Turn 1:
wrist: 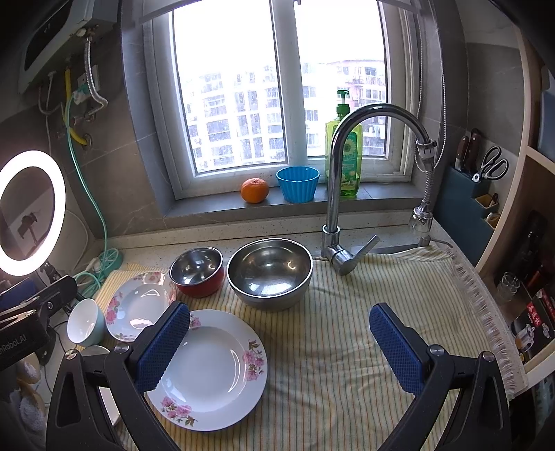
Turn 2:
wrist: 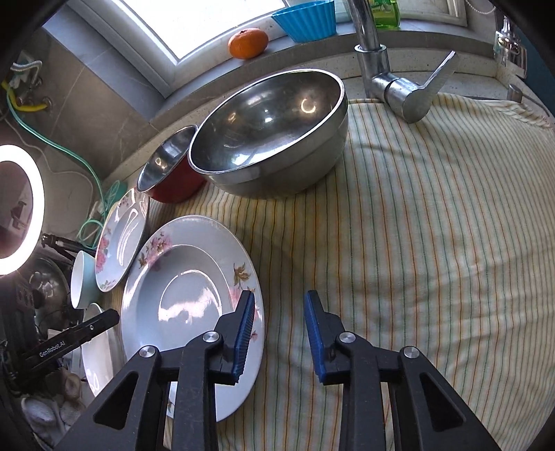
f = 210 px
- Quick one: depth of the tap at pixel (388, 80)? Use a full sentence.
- The camera is separated from the tap at pixel (388, 80) by 15.2 cm.
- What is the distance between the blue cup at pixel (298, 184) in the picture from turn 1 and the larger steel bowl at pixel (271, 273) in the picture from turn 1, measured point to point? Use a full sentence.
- The larger steel bowl at pixel (271, 273) in the picture from turn 1 lies at a distance from the blue cup at pixel (298, 184) in the picture from turn 1 of about 22.6 cm.
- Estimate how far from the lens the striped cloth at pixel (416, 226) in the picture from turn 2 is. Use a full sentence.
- In camera coordinates, the striped cloth at pixel (416, 226) in the picture from turn 2 has a depth of 13.7 cm.
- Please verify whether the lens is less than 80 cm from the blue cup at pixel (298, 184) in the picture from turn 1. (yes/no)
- Yes
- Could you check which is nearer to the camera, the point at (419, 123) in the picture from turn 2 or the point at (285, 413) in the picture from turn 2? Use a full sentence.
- Of the point at (419, 123) in the picture from turn 2 and the point at (285, 413) in the picture from turn 2, nearest the camera position is the point at (285, 413) in the picture from turn 2.
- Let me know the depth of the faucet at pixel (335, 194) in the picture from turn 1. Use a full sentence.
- The faucet at pixel (335, 194) in the picture from turn 1 lies at roughly 35.8 cm from the camera.
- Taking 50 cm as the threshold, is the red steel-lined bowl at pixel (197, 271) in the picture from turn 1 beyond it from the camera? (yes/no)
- No
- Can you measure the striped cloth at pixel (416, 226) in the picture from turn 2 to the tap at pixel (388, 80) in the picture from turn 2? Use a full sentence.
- Going straight from the striped cloth at pixel (416, 226) in the picture from turn 2 to the tap at pixel (388, 80) in the picture from turn 2 covers 15.4 cm.
